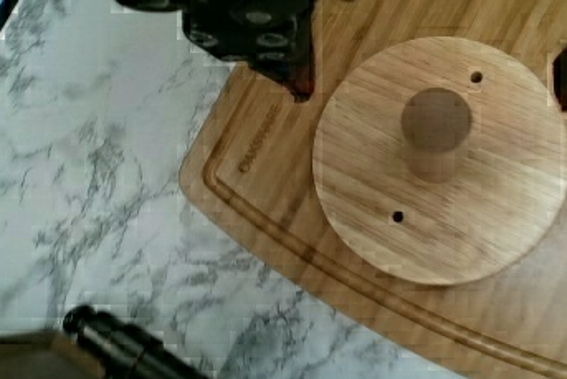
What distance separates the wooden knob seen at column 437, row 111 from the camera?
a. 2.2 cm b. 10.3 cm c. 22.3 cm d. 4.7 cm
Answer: c
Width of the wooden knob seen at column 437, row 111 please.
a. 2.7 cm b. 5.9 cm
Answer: a
